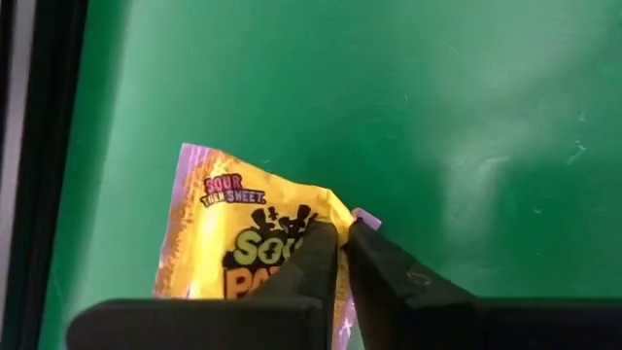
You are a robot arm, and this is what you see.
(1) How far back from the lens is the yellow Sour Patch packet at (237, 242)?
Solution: It's roughly 91 mm from the lens.
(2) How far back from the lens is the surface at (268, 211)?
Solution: It's roughly 93 mm from the lens.
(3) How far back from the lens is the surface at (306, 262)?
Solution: It's roughly 73 mm from the lens.
